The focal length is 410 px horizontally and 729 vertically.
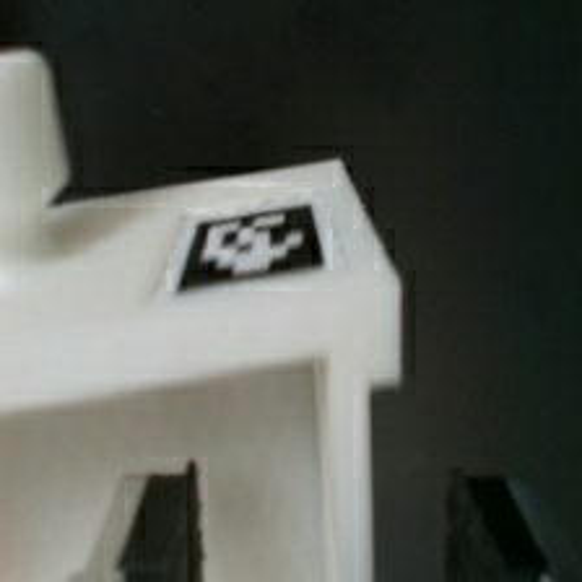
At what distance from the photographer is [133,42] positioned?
126mm

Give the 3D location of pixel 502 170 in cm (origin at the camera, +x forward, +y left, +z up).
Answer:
(14.2, -7.2, 2.3)

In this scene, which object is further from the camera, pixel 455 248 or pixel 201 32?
pixel 455 248

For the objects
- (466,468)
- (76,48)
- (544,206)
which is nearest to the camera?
(76,48)

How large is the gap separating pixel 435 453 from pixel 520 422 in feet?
0.114

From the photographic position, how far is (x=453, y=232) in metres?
0.146

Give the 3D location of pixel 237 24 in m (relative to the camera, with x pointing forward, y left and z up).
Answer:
(0.127, 0.018, 0.045)

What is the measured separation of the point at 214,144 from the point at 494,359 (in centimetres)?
11.4

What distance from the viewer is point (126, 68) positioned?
0.128 meters

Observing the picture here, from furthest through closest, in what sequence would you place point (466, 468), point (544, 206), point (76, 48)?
point (466, 468) → point (544, 206) → point (76, 48)

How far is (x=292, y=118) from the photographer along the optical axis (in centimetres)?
13.4

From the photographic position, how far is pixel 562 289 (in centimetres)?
15.4

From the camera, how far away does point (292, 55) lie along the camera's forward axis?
13.0cm

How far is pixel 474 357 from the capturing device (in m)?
0.158

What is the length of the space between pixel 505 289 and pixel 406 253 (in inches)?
1.53

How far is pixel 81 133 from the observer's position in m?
0.131

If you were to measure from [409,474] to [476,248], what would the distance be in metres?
0.058

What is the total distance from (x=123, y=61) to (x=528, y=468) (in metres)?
0.176

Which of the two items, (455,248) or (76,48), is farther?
(455,248)

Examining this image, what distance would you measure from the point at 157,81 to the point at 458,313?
0.115 m

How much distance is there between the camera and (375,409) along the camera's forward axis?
0.160 meters

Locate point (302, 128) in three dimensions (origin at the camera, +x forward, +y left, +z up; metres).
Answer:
(0.135, -0.002, 0.029)

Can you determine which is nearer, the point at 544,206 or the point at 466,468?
the point at 544,206
